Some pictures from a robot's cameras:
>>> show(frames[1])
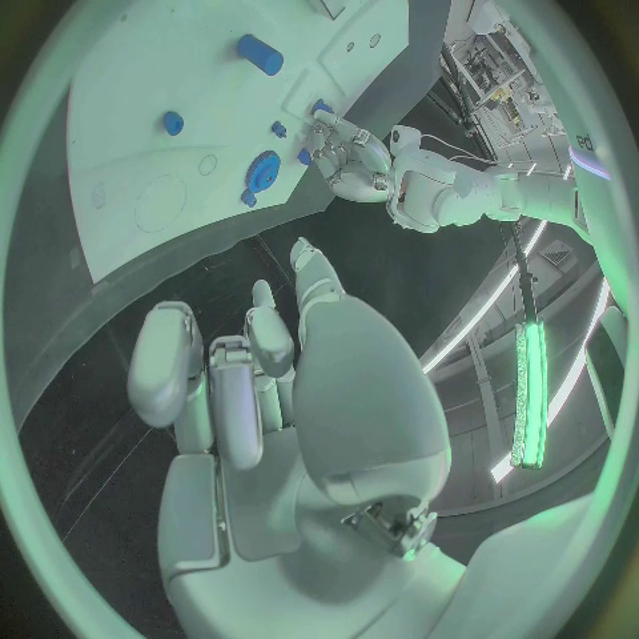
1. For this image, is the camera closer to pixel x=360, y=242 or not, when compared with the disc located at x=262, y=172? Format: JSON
{"result": false}
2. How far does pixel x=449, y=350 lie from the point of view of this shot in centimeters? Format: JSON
{"result_cm": 184.6}
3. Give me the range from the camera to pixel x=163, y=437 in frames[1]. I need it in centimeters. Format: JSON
{"result_cm": 46.9}
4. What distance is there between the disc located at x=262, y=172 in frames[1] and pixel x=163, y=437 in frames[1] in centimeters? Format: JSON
{"result_cm": 75.1}
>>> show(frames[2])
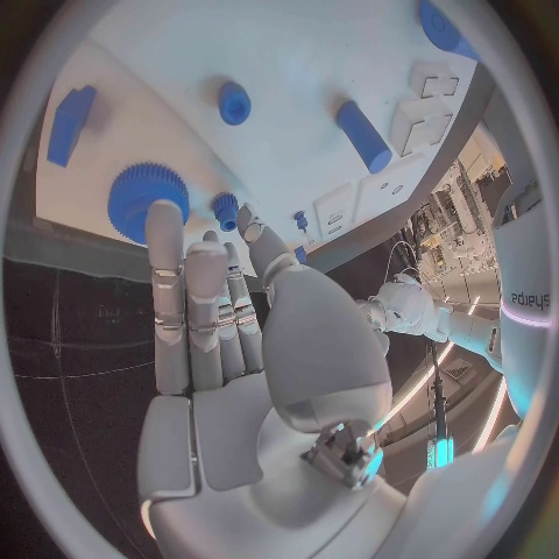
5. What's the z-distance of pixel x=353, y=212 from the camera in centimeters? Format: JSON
{"result_cm": 23.1}
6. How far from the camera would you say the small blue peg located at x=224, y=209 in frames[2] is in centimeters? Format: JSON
{"result_cm": 12.0}
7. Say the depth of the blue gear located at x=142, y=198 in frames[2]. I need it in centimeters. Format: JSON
{"result_cm": 7.5}
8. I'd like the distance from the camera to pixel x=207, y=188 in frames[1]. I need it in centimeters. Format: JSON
{"result_cm": 18.1}
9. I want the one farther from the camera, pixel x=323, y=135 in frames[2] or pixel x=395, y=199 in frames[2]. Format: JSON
{"result": "pixel x=395, y=199 in frames[2]"}
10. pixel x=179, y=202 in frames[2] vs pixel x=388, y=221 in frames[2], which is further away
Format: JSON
{"result": "pixel x=388, y=221 in frames[2]"}
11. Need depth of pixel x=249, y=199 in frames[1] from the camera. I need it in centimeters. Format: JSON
{"result_cm": 25.4}
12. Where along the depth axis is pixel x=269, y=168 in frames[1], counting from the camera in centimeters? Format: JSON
{"result_cm": 23.0}
